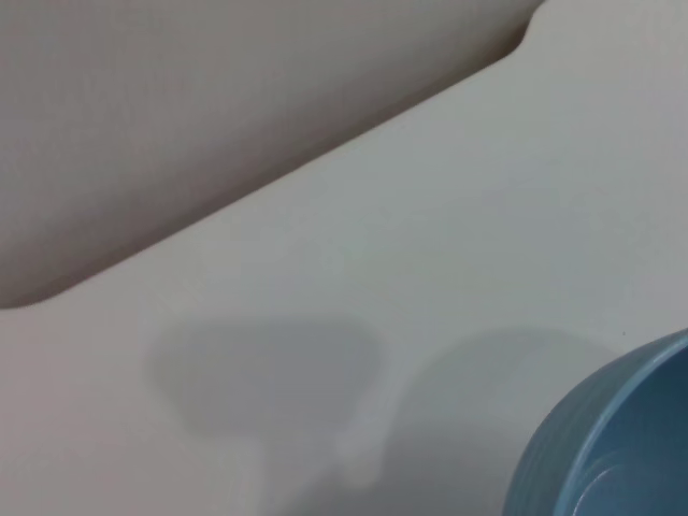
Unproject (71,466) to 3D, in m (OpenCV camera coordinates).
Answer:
(-0.110, 0.086, 0.275)

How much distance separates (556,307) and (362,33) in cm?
17.5

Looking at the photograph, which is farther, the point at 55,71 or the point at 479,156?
the point at 479,156

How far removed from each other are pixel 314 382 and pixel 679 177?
23.0cm

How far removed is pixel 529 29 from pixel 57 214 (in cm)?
30.1

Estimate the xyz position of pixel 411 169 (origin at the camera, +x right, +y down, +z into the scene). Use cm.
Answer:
(4.1, -5.0, 36.0)

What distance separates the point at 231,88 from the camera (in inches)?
12.82

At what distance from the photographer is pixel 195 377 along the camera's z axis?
296 millimetres

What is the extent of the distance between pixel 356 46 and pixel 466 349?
0.569ft

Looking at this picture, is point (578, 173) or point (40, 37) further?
point (578, 173)

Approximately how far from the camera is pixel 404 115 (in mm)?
380

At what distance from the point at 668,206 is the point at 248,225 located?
22.1 cm

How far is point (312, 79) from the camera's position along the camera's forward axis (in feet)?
1.17

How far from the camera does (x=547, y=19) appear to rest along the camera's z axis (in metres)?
0.42

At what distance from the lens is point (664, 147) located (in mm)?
371

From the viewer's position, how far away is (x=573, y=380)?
0.30m

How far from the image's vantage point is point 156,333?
12.06 inches

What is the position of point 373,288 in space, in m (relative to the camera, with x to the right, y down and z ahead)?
(0.018, 0.014, 0.321)

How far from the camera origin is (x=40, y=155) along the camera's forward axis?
0.949 feet

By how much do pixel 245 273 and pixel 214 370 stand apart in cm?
5.2

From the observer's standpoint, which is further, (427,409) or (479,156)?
(479,156)
